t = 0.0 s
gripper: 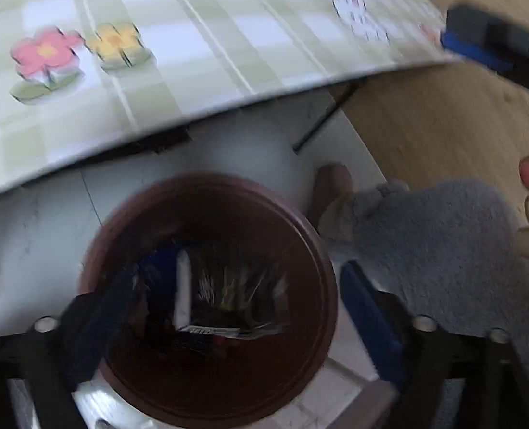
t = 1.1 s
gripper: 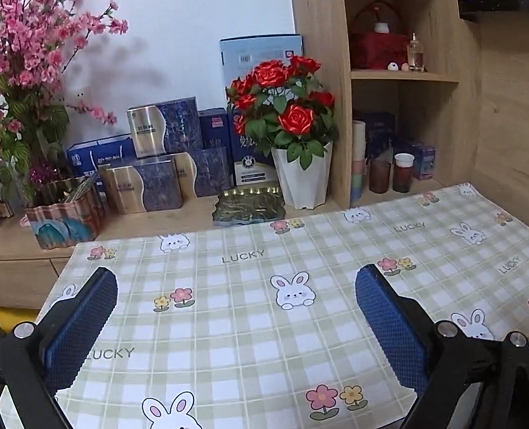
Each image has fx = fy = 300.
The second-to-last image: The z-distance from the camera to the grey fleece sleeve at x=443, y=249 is 254mm.
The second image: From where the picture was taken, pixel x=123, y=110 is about 929mm away.
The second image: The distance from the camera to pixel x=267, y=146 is 761mm.
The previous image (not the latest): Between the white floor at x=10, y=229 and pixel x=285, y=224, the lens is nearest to pixel x=285, y=224.
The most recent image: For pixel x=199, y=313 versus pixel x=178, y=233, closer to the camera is pixel x=199, y=313.
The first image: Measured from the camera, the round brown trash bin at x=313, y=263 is 331mm away.
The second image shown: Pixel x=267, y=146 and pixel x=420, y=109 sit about 639mm from each other.
